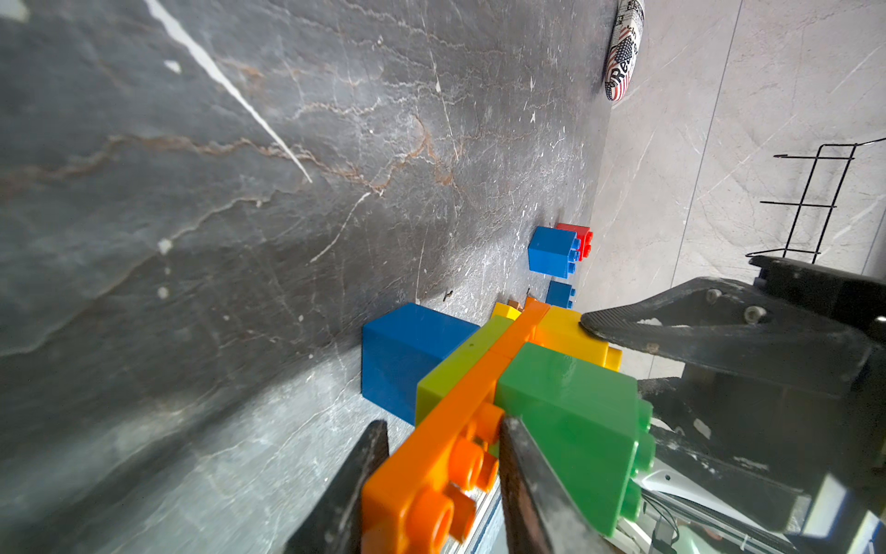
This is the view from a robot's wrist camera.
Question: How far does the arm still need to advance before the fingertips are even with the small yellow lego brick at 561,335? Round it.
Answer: 4 cm

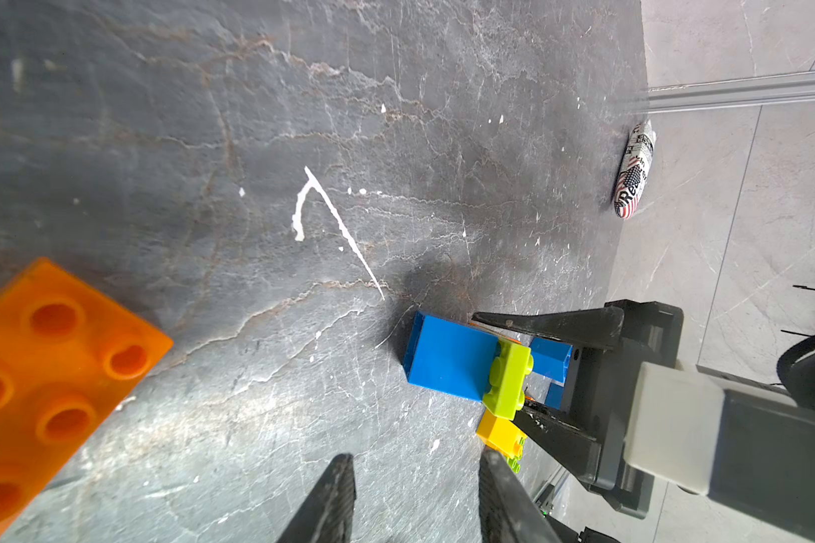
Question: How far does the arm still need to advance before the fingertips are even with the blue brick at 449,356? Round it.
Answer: 7 cm

